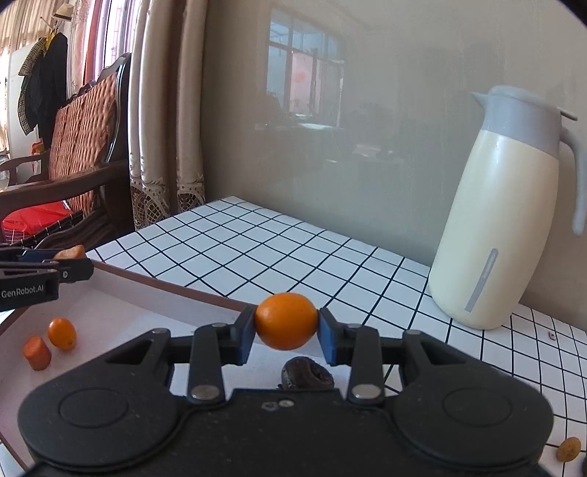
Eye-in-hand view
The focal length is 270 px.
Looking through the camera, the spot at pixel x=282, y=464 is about 37 millimetres away.
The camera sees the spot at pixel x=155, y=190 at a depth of 566 millimetres.
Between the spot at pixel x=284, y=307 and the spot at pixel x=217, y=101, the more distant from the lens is the spot at pixel x=217, y=101.
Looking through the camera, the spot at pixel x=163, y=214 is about 600 millimetres away.
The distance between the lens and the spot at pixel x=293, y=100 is 449 millimetres.
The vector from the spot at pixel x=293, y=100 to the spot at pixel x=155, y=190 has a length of 364 millimetres.
